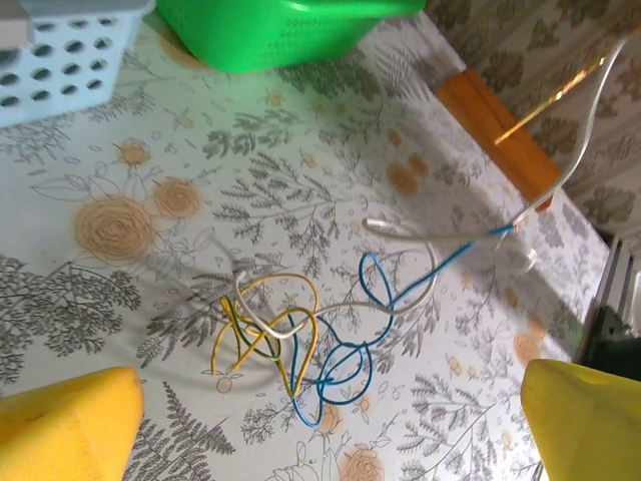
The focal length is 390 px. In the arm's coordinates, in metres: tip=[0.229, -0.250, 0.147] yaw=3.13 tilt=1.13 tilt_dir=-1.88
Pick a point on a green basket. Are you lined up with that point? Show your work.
Green basket: at (234, 35)
Spot straight below the gripper: (189, 444)
Error right in the picture ≈ -0.030 m (measured parallel to the ground, though from here the point appears right of the landing spot)
Error up in the picture ≈ 0.246 m
Picture right, in the arm's axes = (cos(yaw), sin(yaw)) = (cos(3.13), sin(3.13)) = (-1.000, 0.012)
Picture up, in the arm's axes = (-sin(yaw), cos(yaw)) = (-0.012, -1.000)
Move = error right × picture right + error up × picture up = -0.030 × (-1.000, 0.012) + 0.246 × (-0.012, -1.000) = (0.027, -0.246) m
Target = tip + move = (0.229, -0.250) + (0.027, -0.246) = (0.256, -0.496) m
Distance to move = √(0.027² + (-0.246)²) = 0.247 m
Lined up (within 0.02 m)? 0.247 ≥ 0.02, so no
